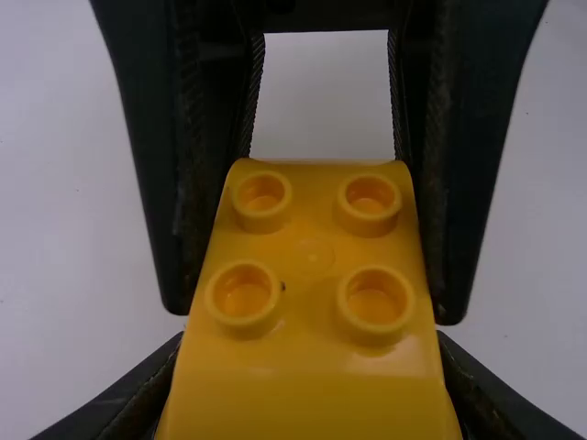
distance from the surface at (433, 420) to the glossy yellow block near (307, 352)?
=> About 2.0 cm
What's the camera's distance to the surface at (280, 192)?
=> About 6.6 cm
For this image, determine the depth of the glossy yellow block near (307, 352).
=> About 5.3 cm
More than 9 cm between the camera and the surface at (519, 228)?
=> Yes
